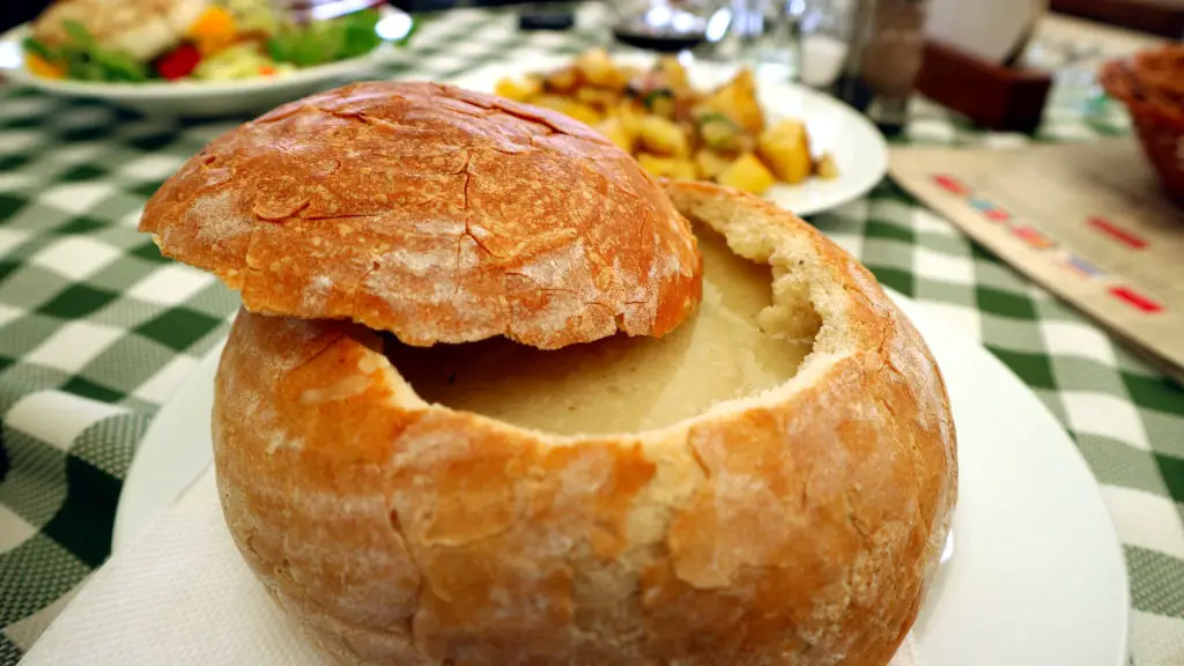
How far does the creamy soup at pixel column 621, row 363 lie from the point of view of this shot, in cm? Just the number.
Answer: 20.6
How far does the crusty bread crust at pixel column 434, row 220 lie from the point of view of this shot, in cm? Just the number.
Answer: 17.3
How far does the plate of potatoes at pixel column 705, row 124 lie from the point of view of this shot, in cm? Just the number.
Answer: 42.5
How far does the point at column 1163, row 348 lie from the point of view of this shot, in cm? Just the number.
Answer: 32.1
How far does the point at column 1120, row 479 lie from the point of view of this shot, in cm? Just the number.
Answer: 27.0
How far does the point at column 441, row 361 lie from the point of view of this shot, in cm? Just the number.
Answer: 20.3
